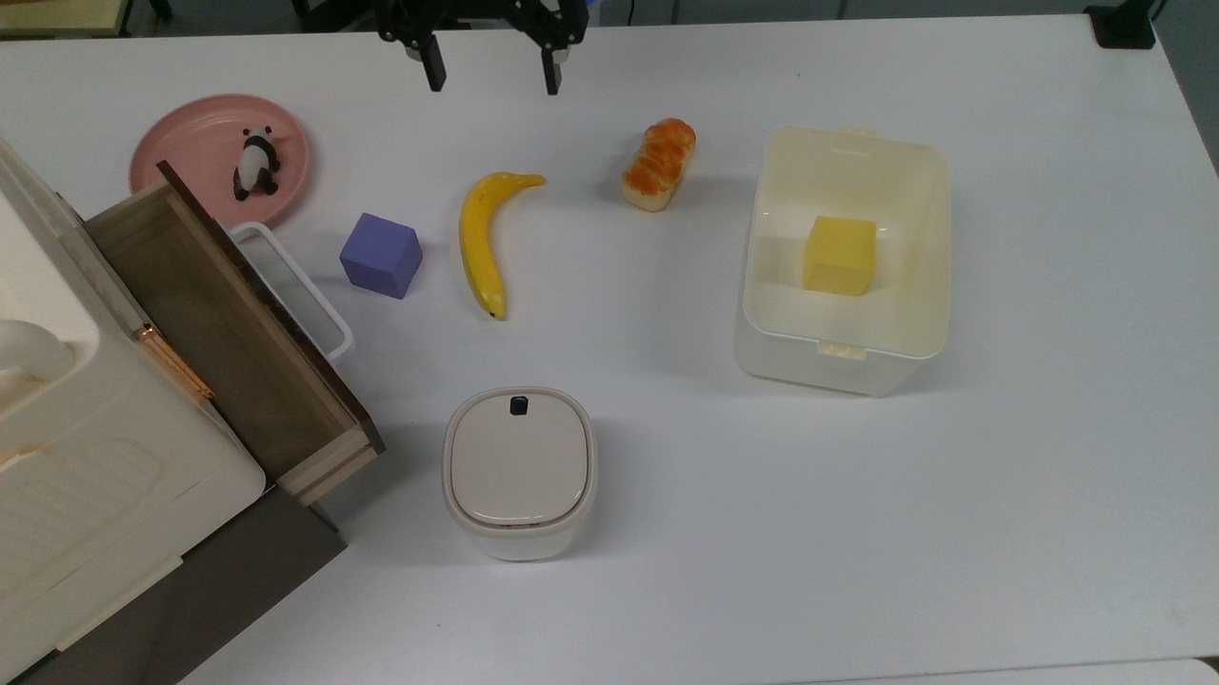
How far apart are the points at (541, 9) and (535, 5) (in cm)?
0.5
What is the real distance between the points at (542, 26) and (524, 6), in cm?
1.9
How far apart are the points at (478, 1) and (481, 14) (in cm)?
1.0
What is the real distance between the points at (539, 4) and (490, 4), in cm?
4.3
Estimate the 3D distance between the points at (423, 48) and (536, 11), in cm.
9.2
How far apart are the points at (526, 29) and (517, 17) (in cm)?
1.1
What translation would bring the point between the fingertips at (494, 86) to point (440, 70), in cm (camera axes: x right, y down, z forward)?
-4.2, -1.2, 0.1
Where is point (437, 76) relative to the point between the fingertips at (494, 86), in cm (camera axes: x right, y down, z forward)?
-4.3, -0.6, -0.4
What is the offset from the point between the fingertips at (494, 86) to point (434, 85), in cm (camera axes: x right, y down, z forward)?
-4.5, 0.1, -0.6
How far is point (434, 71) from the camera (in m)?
0.644
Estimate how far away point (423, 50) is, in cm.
62.8
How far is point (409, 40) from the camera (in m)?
0.619
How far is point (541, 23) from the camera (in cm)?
61.3
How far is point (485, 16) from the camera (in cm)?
59.4
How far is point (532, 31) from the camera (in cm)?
59.7
